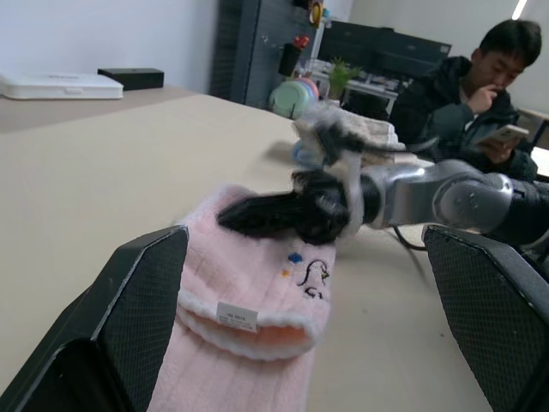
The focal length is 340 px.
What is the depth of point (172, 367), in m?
0.184
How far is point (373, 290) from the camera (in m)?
0.290
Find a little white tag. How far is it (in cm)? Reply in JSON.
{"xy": [238, 315], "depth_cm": 19.6}
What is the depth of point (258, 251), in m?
0.273
